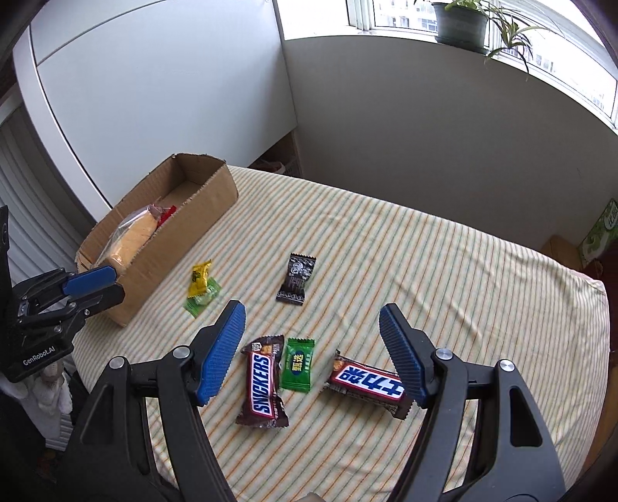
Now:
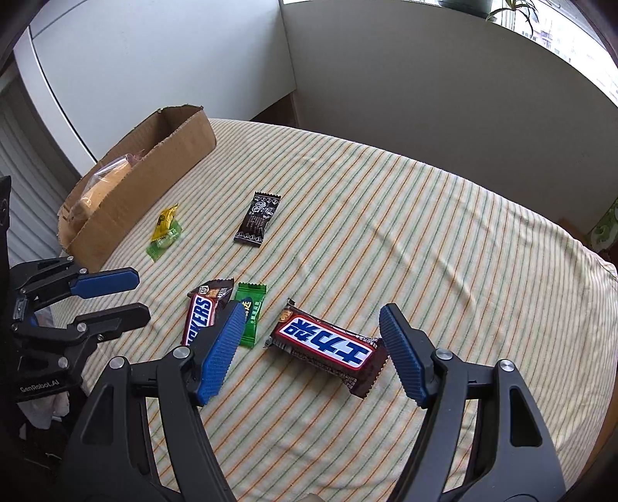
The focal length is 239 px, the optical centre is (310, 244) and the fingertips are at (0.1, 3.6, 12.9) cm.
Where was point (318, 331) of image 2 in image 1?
[366, 374]
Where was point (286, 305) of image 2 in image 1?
[335, 355]
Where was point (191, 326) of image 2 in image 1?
[254, 381]
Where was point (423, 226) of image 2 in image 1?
[437, 277]
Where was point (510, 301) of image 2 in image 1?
[509, 331]
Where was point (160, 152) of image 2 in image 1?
[188, 208]
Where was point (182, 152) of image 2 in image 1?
[207, 207]
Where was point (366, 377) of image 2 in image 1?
[404, 403]
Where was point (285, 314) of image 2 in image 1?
[337, 364]
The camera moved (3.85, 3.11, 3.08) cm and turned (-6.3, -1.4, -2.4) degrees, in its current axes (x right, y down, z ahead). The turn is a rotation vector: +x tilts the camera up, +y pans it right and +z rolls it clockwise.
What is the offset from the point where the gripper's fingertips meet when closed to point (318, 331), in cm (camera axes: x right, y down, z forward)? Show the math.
Match in image 1: (366, 374)
Lens distortion: too large to triangulate
Depth by eye ≈ 13.8 cm
Right of the camera ≈ 0.5 cm
Down from the camera ≈ 5.3 cm
Offset = (right, down, depth) - fingertips = (0.5, 5.3, 13.8) - (0.1, 3.6, 12.9) = (0.4, 1.7, 0.9) cm
Between the fingers? no
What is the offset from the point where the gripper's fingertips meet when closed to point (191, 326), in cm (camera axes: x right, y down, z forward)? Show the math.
Match in image 1: (254, 381)
Lens distortion: too large to triangulate
Depth by eye ≈ 14.6 cm
Right of the camera ≈ -8.4 cm
Down from the camera ≈ 5.8 cm
Offset = (right, down, depth) - fingertips = (-8.4, 5.8, 14.6) - (0.1, 3.6, 12.9) = (-8.5, 2.2, 1.7) cm
Between the fingers? no
